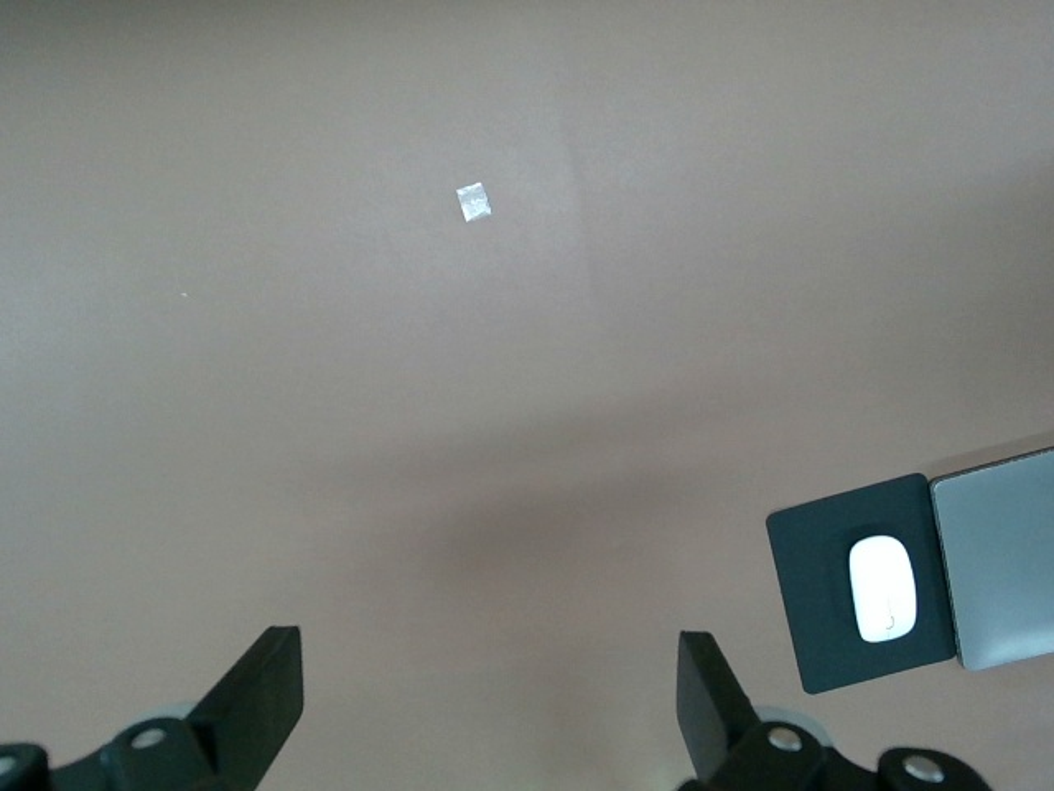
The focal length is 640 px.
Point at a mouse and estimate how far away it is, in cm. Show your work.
Location: (880, 564)
Edge pixels: (851, 591), (914, 585)
Size in the image = sqrt((914 - 851)**2 + (591 - 585)**2) = 63 px
Real size ~ 6.1 cm
Distance from the camera = focal length * real size / size in the image = 640 * 6.1 / 63 = 62.0 cm
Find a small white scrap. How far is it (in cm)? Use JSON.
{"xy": [473, 196], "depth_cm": 57.3}
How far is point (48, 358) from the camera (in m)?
0.59
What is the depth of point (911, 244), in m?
0.58
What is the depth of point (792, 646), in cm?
65.2
